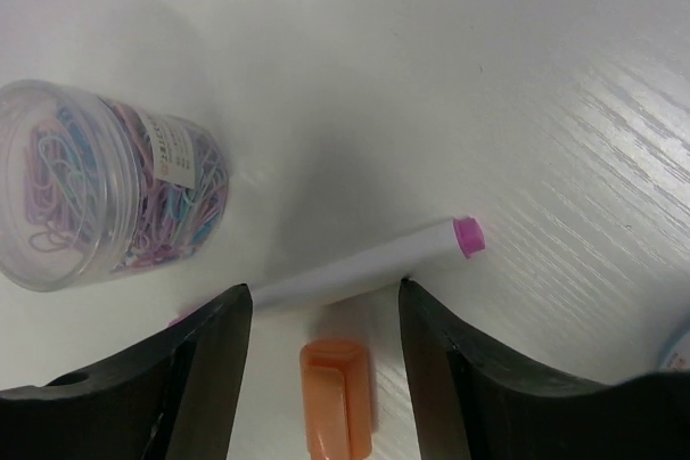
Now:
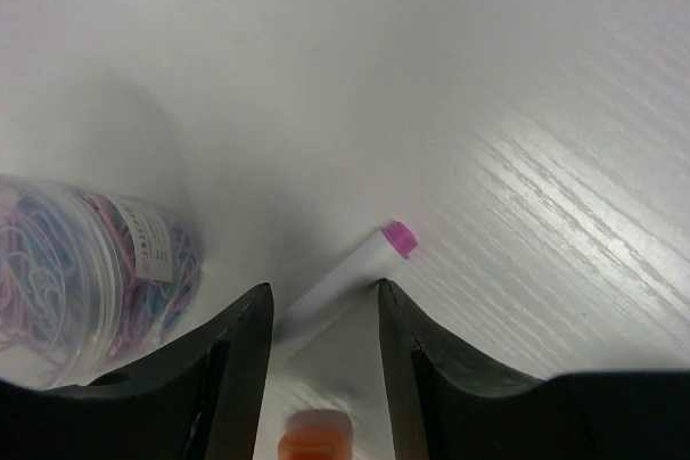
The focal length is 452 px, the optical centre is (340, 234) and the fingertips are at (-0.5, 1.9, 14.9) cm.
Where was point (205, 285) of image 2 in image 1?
[234, 199]
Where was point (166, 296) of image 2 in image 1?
[190, 202]
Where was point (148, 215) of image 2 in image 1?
[171, 125]
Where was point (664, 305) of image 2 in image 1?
out of view
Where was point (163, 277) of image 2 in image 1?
[184, 183]
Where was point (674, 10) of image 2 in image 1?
out of view
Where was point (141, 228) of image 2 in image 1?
[162, 134]
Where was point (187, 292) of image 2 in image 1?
[215, 203]
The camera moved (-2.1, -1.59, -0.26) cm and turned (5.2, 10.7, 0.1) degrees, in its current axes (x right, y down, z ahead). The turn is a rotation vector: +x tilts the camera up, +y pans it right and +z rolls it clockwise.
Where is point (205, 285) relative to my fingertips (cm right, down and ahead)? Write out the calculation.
Same point in image 1: (234, 199)
Lens distortion: small
With the camera's turn undone = (234, 199) rotated by (-5.2, -10.7, -0.1) degrees = (140, 240)
Disparity in x = 140 - 205 = -65 px
Pixels from centre = 140 - 340 = -200 px
Depth = (focal length × move right - pixels from centre × move ahead) / disparity = (452 × (-2.1) - (-200) × (-0.26)) / (-65) = (-949.2 - 52) / (-65) = -1001.2 / (-65) = 15.4 cm
Right of the camera = (x - centre x) × depth / focal length = (205 - 340) × 15.4 / 452 = -4.6 cm
Down from the camera = (y - centre y) × depth / focal length = (285 - 234) × 15.4 / 452 = 1.7 cm
From the fingertips = (right, down, depth) - fingertips = (-4.6, 1.7, 15.4) - (-0.5, 1.9, 14.9) = (-4.1, -0.2, 0.5) cm
Between the fingers? maybe
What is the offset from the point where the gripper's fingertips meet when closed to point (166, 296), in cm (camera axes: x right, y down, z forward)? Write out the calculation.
Same point in image 1: (190, 202)
Lens distortion: small
With the camera's turn undone = (190, 202) rotated by (-5.2, -10.7, -0.1) degrees = (89, 243)
Disparity in x = 89 - 166 = -77 px
Pixels from centre = 89 - 340 = -251 px
Depth = (focal length × move right - pixels from centre × move ahead) / disparity = (452 × (-2.1) - (-251) × (-0.26)) / (-77) = (-949.2 - 65.26) / (-77) = -1014.46 / (-77) = 13.2 cm
Right of the camera = (x - centre x) × depth / focal length = (166 - 340) × 13.2 / 452 = -5.1 cm
Down from the camera = (y - centre y) × depth / focal length = (296 - 234) × 13.2 / 452 = 1.8 cm
From the fingertips = (right, down, depth) - fingertips = (-5.1, 1.8, 13.2) - (-0.5, 1.9, 14.9) = (-4.6, -0.1, -1.7) cm
Between the fingers? maybe
